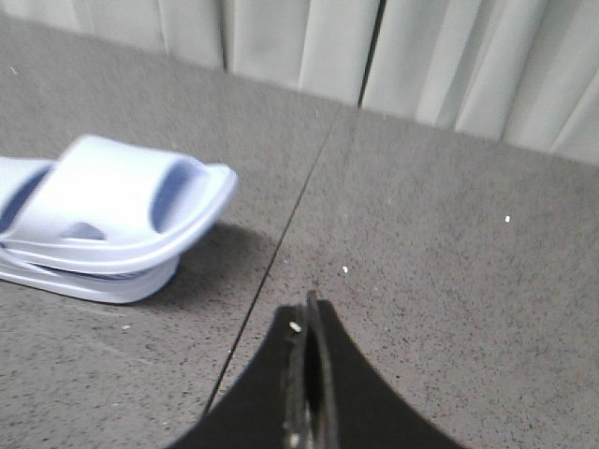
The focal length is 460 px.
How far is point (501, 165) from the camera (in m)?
0.58
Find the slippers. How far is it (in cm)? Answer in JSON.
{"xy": [113, 220], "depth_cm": 30.6}
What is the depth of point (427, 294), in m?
0.40
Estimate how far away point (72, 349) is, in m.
0.32
